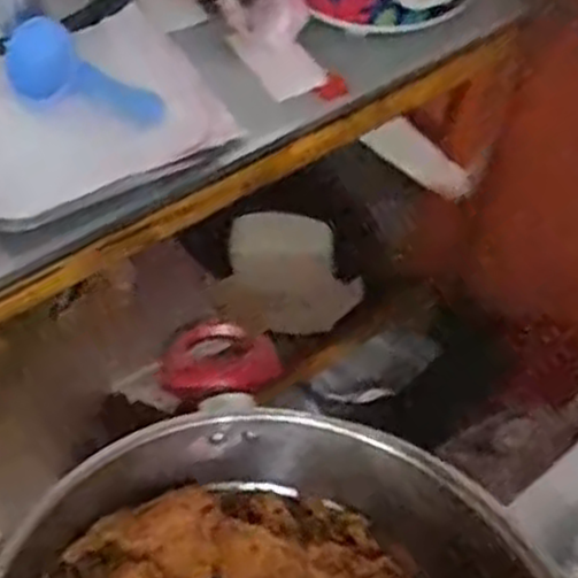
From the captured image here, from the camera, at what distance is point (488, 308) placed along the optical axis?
5.158 feet

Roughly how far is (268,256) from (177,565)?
3.652 ft

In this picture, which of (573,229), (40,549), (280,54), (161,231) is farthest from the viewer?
(573,229)

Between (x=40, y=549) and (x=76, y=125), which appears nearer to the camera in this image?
(x=40, y=549)

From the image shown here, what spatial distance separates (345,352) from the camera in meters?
1.612

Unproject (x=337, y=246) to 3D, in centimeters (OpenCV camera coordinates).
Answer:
(8.7, -7.8, 161.3)

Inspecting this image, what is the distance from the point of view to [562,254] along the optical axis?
1514 millimetres

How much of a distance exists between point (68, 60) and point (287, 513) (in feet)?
2.009

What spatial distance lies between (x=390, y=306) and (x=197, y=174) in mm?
749

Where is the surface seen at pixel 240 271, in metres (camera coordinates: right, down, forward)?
(-0.089, -0.032, 1.615)

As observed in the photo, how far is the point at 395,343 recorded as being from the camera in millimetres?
1604

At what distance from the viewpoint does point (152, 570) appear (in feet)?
1.697

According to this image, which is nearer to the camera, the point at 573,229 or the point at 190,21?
the point at 190,21

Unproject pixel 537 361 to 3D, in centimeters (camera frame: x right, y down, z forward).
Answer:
(41.2, 11.9, 153.0)

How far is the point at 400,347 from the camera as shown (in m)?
1.603

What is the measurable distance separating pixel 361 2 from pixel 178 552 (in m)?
0.725

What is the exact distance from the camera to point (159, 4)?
114.7 centimetres

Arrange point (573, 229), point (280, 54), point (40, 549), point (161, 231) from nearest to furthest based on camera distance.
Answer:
point (40, 549)
point (161, 231)
point (280, 54)
point (573, 229)

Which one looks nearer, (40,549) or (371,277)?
(40,549)

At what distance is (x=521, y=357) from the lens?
1.544 metres

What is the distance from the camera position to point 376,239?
1.607 m

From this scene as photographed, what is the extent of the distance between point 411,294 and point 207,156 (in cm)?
75.0

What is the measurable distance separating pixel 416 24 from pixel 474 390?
706mm
